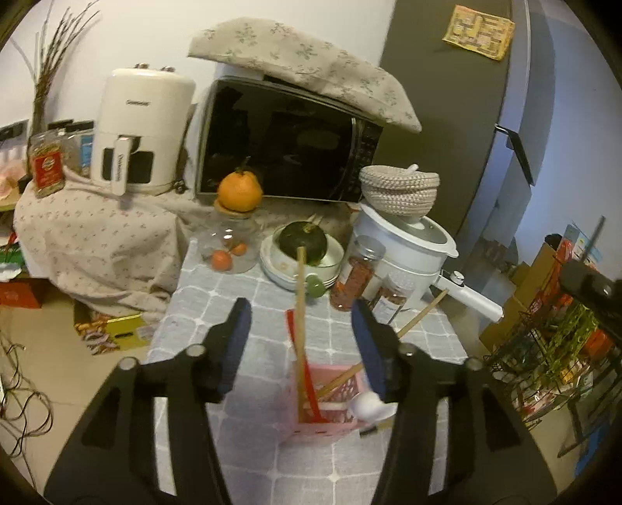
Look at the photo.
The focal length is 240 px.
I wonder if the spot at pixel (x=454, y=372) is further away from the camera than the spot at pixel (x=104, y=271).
no
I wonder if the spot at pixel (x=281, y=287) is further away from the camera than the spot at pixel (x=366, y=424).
yes
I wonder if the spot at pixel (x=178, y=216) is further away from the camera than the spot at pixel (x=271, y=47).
yes
